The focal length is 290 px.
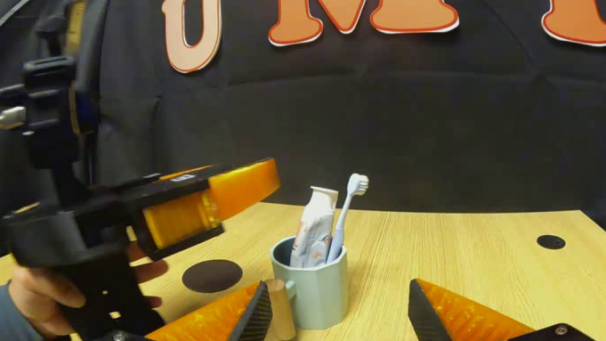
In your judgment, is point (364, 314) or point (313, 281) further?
point (364, 314)

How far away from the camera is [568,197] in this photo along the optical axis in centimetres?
36.4

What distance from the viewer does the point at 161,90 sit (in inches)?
28.45

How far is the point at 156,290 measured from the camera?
32.5cm

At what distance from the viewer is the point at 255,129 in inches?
24.39

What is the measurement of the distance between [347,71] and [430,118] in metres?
0.176

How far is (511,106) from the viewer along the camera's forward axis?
0.371m

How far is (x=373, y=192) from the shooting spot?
1.813 ft

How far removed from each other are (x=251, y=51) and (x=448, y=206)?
538 mm

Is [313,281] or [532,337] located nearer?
[532,337]

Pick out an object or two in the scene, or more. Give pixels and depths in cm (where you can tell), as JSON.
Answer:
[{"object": "dark round coaster", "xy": [212, 275], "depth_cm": 36.9}, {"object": "tube", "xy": [314, 226], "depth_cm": 25.3}, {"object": "cup", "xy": [314, 294], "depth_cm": 23.4}, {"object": "brush", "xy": [354, 188], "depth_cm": 26.4}, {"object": "desktop", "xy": [563, 297]}]

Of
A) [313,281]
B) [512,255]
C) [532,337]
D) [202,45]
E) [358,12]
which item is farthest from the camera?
[202,45]

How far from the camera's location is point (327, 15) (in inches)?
17.60

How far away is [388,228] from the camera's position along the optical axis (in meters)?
0.481

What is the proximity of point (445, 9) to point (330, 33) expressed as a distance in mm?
212

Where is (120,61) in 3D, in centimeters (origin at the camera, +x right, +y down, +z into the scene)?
(-57.3, -36.6, 68.0)

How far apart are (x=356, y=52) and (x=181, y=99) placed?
48.5cm

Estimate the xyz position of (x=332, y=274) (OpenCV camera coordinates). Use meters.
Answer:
(0.025, 0.107, 0.241)
